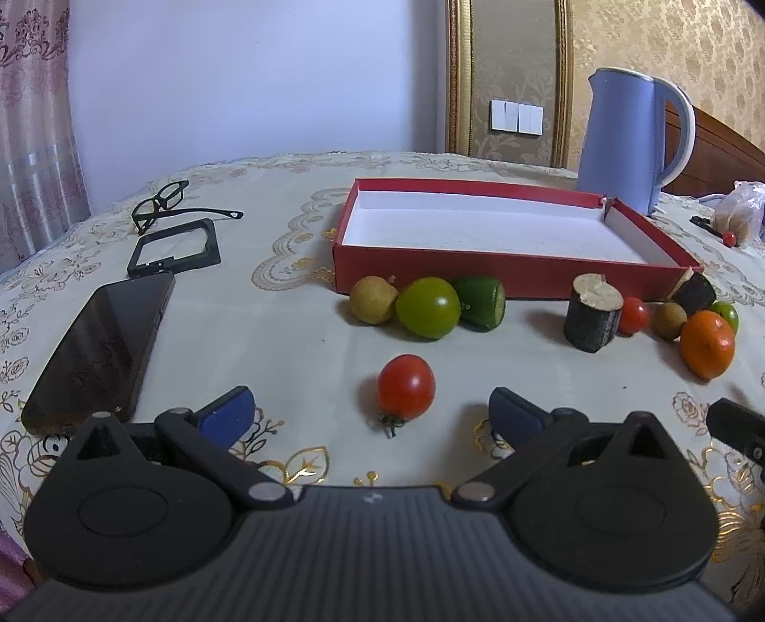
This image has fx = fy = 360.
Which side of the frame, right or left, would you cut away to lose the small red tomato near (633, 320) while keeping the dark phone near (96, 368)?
right
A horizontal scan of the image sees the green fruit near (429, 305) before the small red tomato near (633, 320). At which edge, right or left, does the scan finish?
right
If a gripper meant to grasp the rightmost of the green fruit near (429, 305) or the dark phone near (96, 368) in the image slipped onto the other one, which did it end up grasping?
the dark phone
